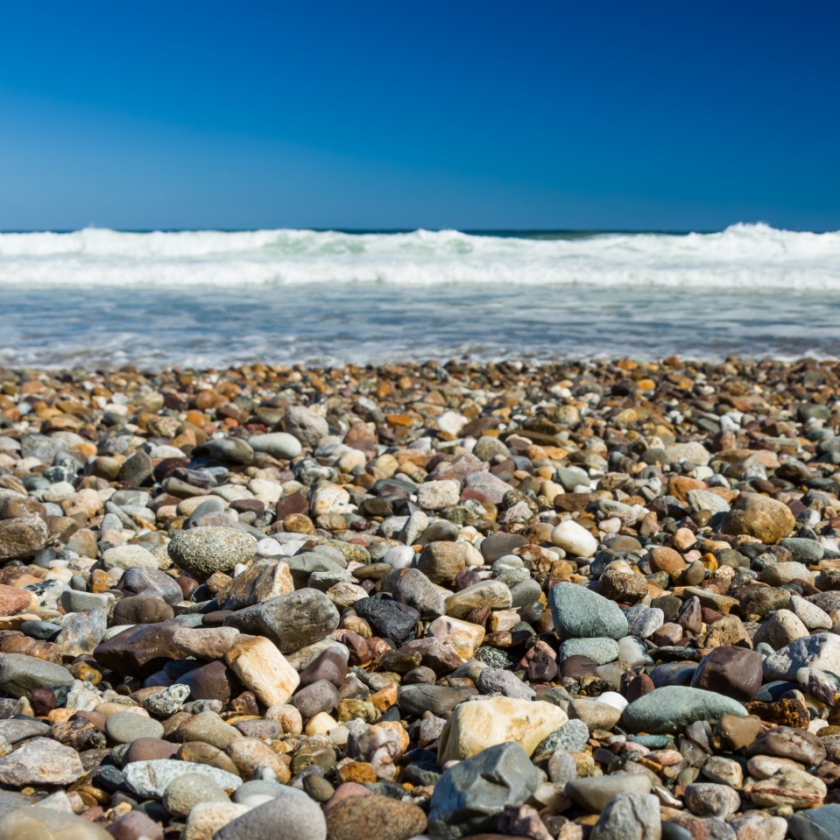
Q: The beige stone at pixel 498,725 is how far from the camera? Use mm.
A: Approx. 602 mm
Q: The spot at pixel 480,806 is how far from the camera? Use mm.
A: Approx. 536 mm
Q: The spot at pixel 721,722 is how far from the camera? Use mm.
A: Approx. 632 mm
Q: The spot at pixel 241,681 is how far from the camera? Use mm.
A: Approx. 684 mm
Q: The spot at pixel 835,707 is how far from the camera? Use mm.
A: Approx. 668 mm
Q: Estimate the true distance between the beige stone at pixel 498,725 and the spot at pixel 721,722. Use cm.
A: Approx. 12 cm
